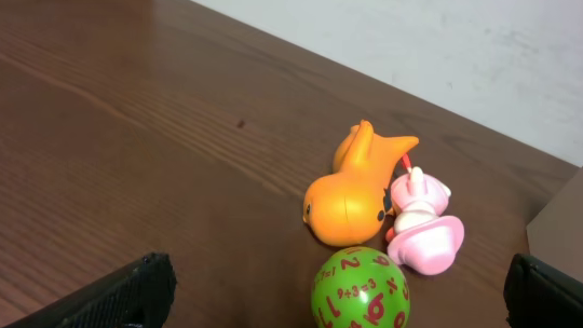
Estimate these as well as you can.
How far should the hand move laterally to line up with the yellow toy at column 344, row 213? Right by 0.8 cm
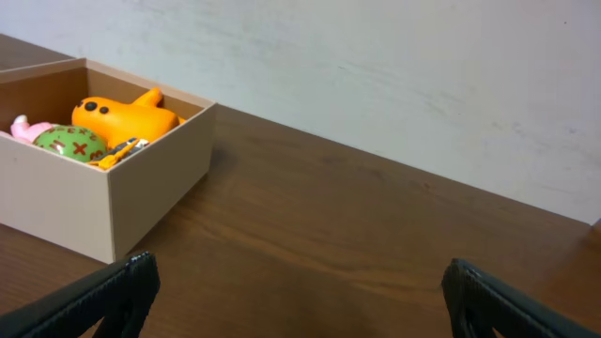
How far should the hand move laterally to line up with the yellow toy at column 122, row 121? Left by 19.5 cm
